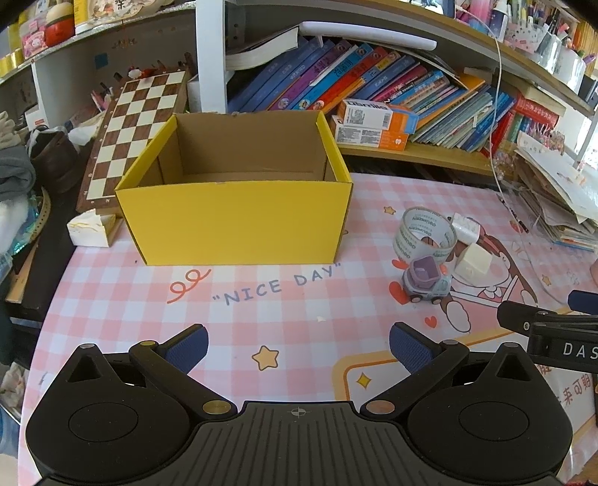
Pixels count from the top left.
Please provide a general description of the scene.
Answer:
The photograph shows a cluttered desk with a pink and white checked covering, on which stand an open box and a group of small items near some rolls of tape. Shelves holding books and stationery stand behind the desk, and a chessboard leans on the left. A black gripper extends into view from the bottom of the image.
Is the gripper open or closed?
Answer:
The gripper is open.
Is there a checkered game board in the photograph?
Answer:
Yes, a brown and white checkered board is visible on the left.
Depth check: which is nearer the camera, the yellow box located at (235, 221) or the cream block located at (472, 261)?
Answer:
the yellow box
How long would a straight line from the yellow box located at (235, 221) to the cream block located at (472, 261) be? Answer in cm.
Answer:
30.5 cm
